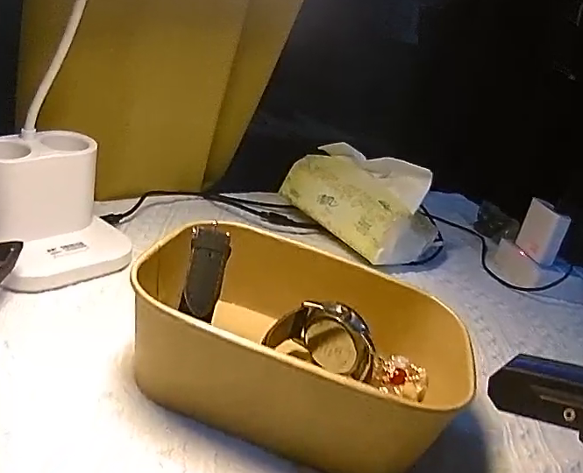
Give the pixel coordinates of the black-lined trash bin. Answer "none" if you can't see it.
none
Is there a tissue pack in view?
Yes.
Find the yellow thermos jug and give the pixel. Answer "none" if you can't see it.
none
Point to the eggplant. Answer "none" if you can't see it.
none
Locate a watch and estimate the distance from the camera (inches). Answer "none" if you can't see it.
x=324, y=340, 11.3 inches
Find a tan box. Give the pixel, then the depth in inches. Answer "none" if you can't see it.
x=280, y=405, 8.5 inches
